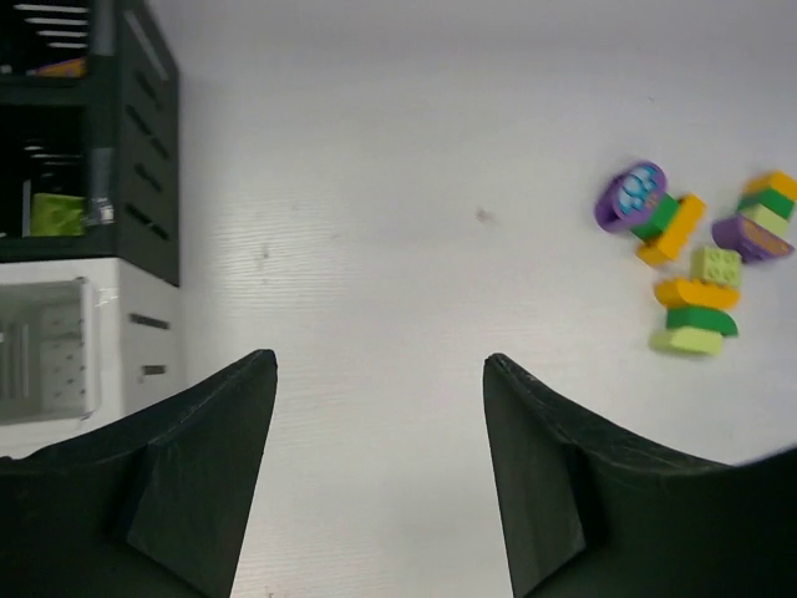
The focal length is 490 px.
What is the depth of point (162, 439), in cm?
8.1
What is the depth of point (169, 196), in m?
0.370
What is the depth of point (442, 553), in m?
0.395
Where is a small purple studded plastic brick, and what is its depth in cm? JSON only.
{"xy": [627, 204], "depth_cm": 41.8}
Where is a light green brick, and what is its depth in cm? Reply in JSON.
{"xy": [715, 264], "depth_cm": 43.7}
